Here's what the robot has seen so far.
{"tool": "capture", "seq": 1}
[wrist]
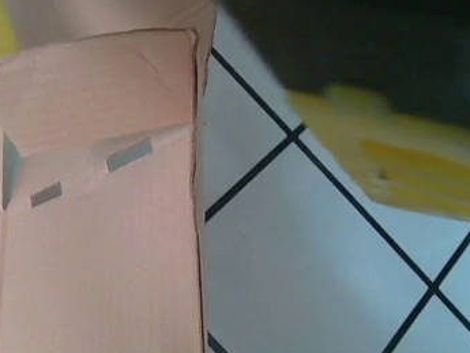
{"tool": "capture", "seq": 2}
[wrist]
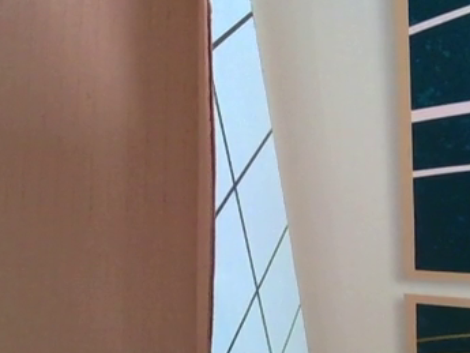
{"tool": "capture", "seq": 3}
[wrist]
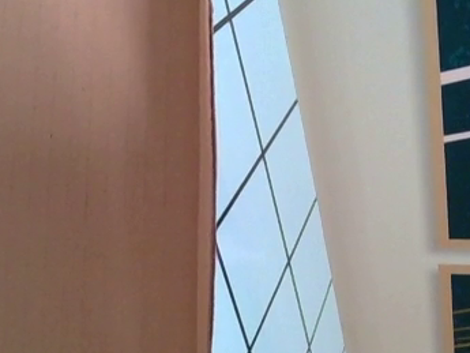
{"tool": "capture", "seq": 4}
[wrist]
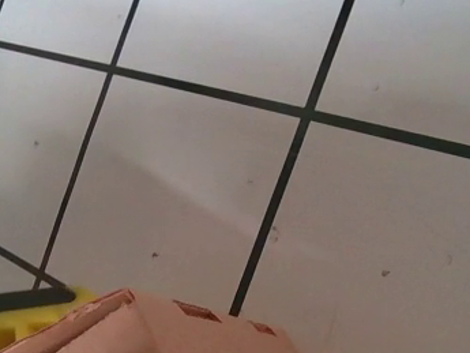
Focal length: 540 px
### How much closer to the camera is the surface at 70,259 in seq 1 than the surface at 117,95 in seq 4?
6.4 cm

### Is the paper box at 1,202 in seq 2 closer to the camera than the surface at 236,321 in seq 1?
Yes

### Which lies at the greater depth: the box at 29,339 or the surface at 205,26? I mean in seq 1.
The box at 29,339

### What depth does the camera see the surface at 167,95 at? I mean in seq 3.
12.9 cm

